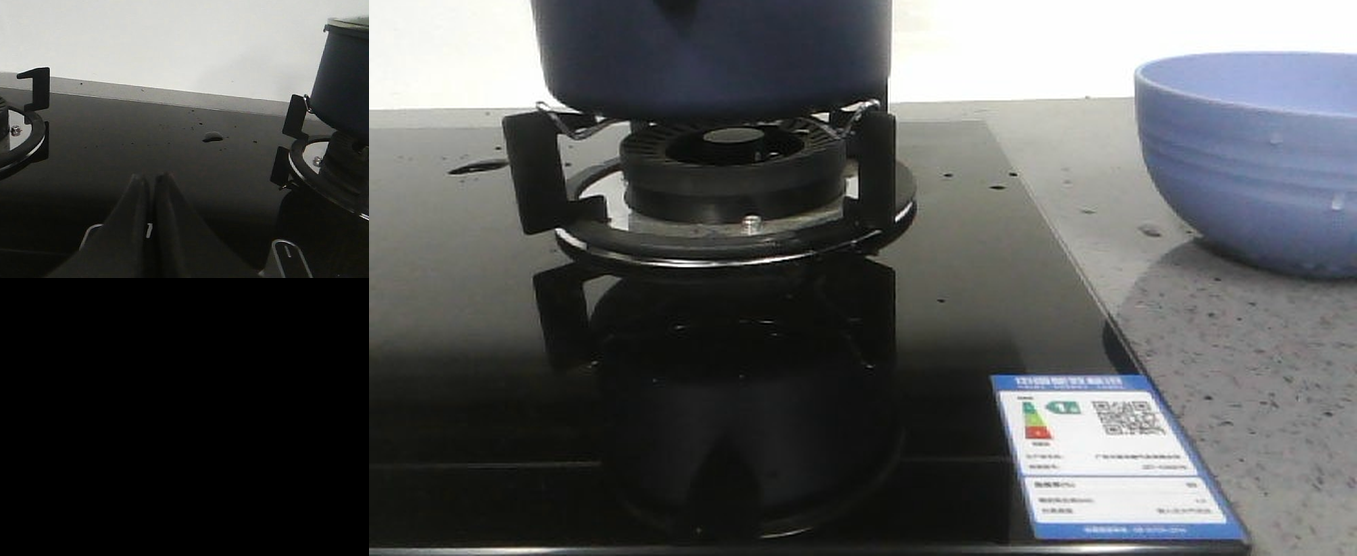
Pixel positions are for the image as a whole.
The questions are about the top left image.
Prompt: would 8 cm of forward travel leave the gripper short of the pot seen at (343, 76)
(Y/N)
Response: Y

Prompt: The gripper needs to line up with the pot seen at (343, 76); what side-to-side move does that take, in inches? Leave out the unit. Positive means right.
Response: 6.5

